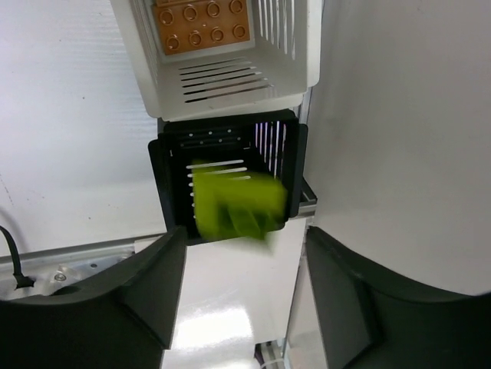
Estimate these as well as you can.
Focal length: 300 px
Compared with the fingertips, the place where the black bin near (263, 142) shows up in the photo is higher.
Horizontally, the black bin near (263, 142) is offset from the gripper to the right.
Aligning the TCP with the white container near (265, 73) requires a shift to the right.
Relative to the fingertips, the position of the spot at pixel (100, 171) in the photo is higher.
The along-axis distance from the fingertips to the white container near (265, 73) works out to 9 centimetres.
